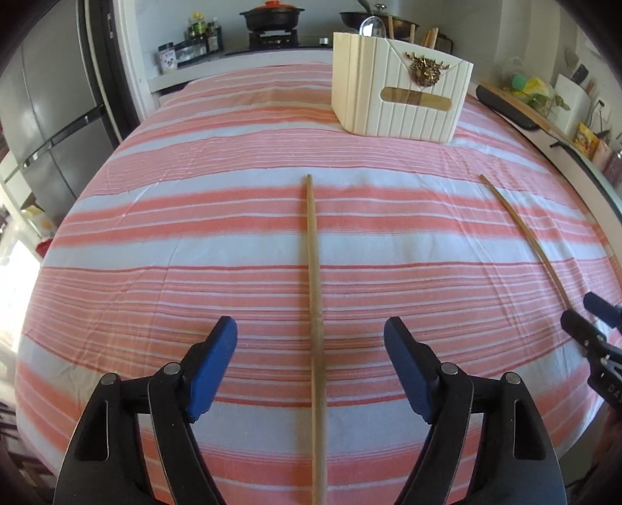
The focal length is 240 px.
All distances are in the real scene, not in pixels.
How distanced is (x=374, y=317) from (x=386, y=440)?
0.069 metres

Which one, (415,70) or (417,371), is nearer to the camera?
(417,371)

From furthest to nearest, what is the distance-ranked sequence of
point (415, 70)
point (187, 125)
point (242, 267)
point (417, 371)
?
1. point (187, 125)
2. point (415, 70)
3. point (242, 267)
4. point (417, 371)

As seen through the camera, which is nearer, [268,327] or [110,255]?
[268,327]

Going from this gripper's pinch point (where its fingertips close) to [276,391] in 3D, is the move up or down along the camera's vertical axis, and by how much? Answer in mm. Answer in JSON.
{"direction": "down", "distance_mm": 32}

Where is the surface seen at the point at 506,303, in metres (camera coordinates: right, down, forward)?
(0.144, 0.034, 0.129)

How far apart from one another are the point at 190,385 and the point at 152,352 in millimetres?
73

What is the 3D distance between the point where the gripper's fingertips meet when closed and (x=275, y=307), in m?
0.020

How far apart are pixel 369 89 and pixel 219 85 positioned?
0.425 metres

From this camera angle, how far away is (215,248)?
0.157 meters

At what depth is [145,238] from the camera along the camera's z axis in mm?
163

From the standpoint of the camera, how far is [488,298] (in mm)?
133

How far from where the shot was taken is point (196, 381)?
0.066 meters

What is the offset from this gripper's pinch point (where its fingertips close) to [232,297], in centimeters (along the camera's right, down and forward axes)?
(-4.5, -1.1, 0.6)

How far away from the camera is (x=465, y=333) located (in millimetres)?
120

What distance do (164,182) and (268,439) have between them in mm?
240

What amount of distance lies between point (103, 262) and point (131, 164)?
16.9 centimetres

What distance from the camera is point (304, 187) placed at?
195 mm

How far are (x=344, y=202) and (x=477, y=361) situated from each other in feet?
0.490

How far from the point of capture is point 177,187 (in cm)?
20.0

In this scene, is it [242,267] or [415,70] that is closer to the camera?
[242,267]

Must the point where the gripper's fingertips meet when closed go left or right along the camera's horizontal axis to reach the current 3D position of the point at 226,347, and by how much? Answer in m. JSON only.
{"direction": "left", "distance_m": 0.035}

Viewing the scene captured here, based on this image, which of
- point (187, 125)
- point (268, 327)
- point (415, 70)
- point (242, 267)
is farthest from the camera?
point (187, 125)

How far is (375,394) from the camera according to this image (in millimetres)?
104

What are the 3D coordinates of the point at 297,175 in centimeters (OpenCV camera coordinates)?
(-1.0, -7.2, 20.4)

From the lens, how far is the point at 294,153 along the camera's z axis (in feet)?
0.743

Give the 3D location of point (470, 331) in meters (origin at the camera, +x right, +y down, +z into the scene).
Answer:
(0.101, 0.046, 0.120)
